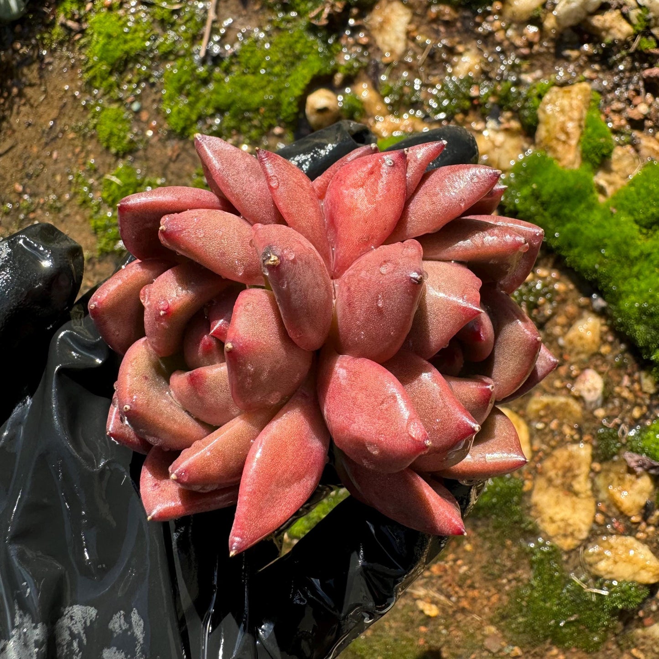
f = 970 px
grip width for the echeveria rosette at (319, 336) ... 0.073 meters.
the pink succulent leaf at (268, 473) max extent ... 0.034 meters.
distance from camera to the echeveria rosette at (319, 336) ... 0.172 meters.
